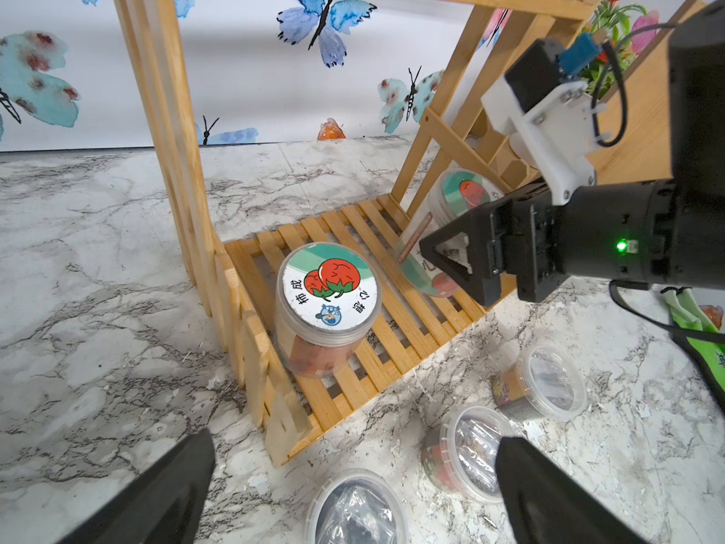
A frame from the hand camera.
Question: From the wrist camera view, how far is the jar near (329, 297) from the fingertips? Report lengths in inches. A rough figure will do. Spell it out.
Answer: five inches

